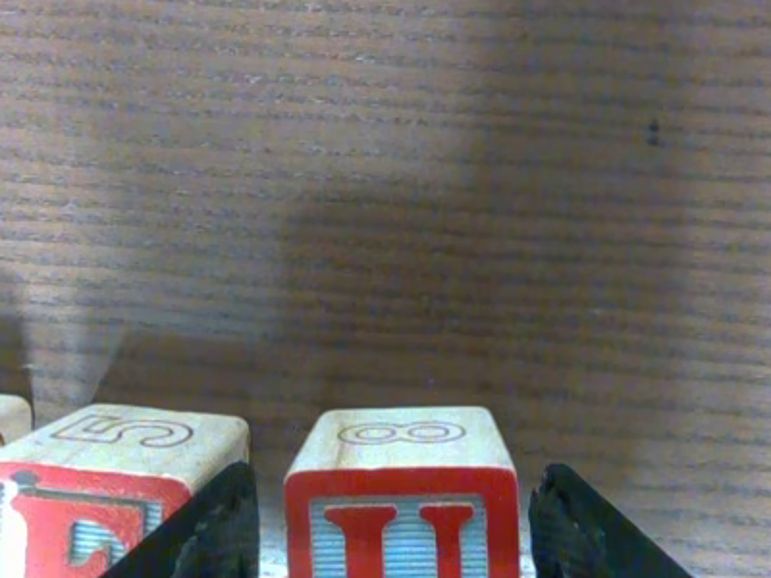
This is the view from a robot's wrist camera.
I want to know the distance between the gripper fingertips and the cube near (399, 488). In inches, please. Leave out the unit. 0.7
